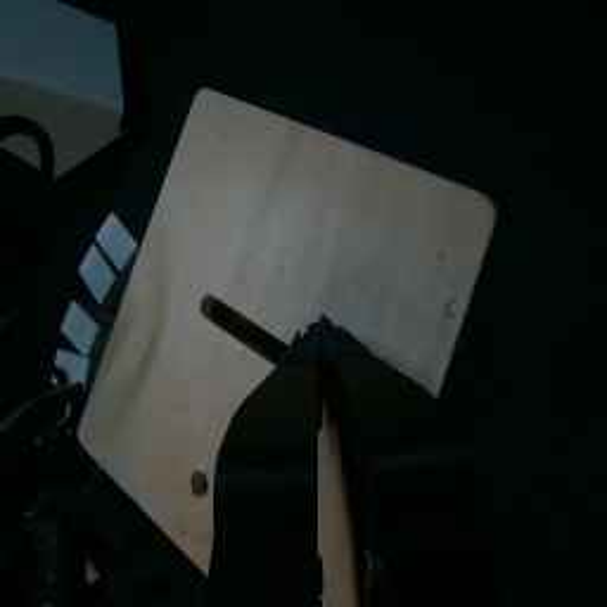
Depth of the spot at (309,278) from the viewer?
Depth: 5.7 in.
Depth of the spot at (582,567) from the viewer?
Depth: 6.8 in.
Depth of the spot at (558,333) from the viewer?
Depth: 7.7 in.
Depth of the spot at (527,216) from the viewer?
Depth: 8.5 in.
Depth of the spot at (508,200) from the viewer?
Depth: 8.6 in.
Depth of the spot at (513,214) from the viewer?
Depth: 8.6 in.
